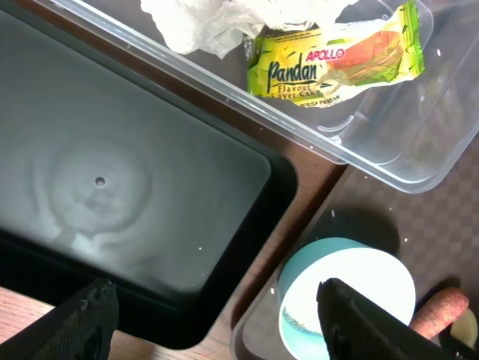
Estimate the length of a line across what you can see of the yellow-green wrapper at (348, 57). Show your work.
True size ≈ 12.3 cm
Endpoints: (248, 82), (419, 41)
Size in pixels = sqrt((419 - 248)^2 + (82 - 41)^2) = 176 px
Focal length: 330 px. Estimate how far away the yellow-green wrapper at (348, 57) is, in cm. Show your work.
Depth = focal length * true size / size in pixels = 330 * 12.3 / 176 = 23.1 cm
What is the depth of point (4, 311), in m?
0.29
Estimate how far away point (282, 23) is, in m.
0.22
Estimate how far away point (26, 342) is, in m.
0.06
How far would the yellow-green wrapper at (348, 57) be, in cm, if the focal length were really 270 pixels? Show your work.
Depth = focal length * true size / size in pixels = 270 * 12.3 / 176 = 18.9 cm
